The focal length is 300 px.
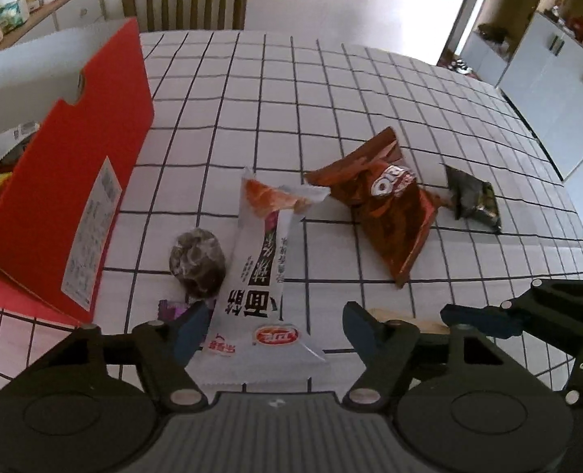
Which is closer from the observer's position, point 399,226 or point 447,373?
point 447,373

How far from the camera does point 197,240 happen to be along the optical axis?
0.535 ft

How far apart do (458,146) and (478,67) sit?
2578mm

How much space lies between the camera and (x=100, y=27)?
0.16 metres

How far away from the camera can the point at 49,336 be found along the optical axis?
5.68 inches

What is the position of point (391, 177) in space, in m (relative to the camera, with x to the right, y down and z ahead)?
(0.063, -0.037, 0.182)

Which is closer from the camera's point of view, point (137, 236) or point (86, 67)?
point (86, 67)

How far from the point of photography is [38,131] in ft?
0.32

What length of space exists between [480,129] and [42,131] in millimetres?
440

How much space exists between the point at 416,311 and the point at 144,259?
187mm

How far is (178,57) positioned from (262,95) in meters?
0.14

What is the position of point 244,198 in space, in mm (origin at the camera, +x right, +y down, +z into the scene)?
(-27, -22, 174)

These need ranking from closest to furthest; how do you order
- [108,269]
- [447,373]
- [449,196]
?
1. [447,373]
2. [108,269]
3. [449,196]

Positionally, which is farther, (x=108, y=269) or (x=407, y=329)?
(x=108, y=269)

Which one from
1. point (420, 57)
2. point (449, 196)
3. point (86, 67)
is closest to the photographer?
point (86, 67)

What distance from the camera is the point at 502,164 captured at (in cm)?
30.0

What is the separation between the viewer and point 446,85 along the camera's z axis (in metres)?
0.37

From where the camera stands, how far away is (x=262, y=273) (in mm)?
145

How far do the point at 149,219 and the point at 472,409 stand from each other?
8.28 inches

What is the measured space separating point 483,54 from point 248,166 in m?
2.76

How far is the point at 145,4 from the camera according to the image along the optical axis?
2.277 feet

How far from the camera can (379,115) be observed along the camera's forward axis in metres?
0.30

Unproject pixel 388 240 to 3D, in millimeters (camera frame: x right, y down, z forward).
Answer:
(64, 2, 196)
